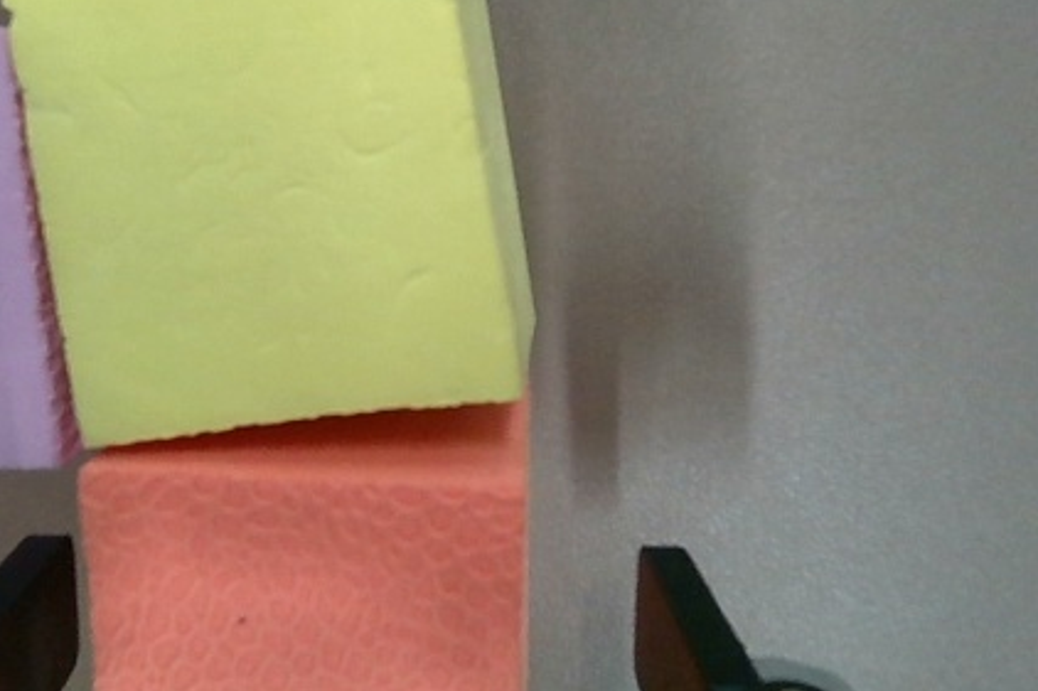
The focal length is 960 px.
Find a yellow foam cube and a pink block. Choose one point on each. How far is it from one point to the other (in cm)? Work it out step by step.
Yellow foam cube: at (266, 111), depth ~ 11.8 cm
Pink block: at (308, 586), depth ~ 11.9 cm
Offset across the image ~ 6.0 cm
Depth offset = 11.9 - 11.8 = 0.1 cm
Straight-line distance = sqrt(offset across the image**2 + depth offset**2) = sqrt(6.0**2 + 0.1**2) = 6.0 cm
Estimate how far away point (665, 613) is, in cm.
13.4
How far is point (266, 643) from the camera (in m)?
0.121
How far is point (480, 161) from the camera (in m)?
0.116
